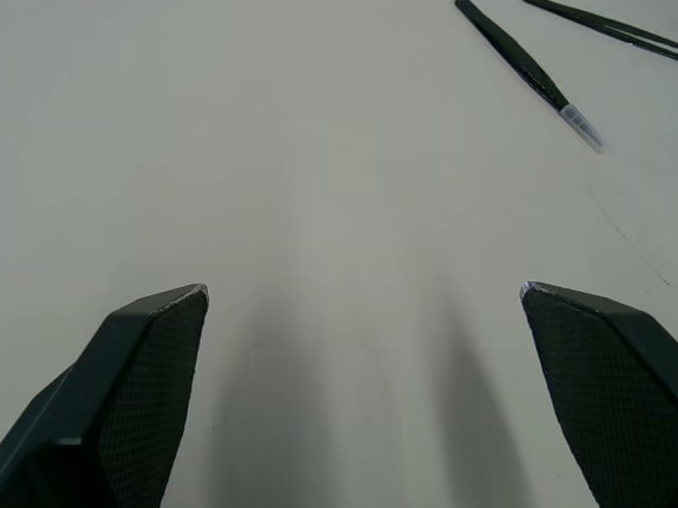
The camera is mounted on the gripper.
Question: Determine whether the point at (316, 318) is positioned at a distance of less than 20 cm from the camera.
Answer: Yep

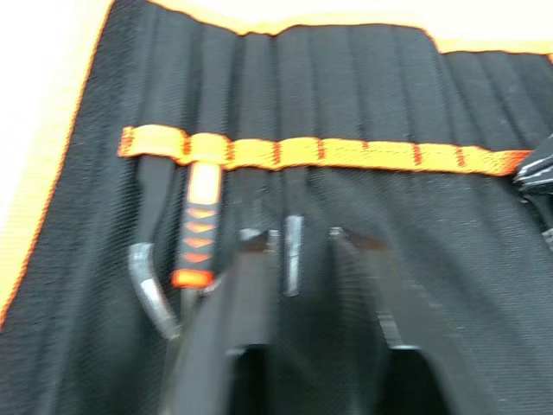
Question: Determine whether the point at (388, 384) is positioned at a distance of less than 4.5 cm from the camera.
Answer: Nope

